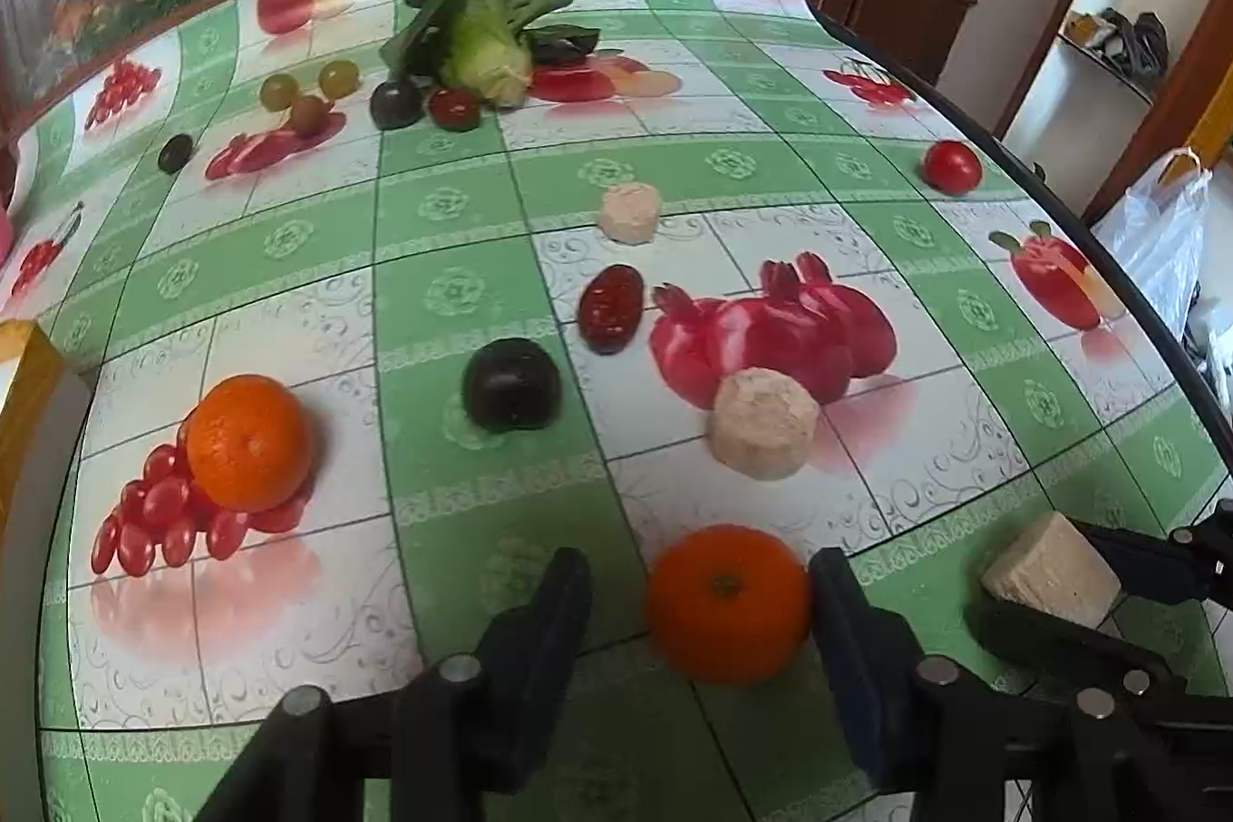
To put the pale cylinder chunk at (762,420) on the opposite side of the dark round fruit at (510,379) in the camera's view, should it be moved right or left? left
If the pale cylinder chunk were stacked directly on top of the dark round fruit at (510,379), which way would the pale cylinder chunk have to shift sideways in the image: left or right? left
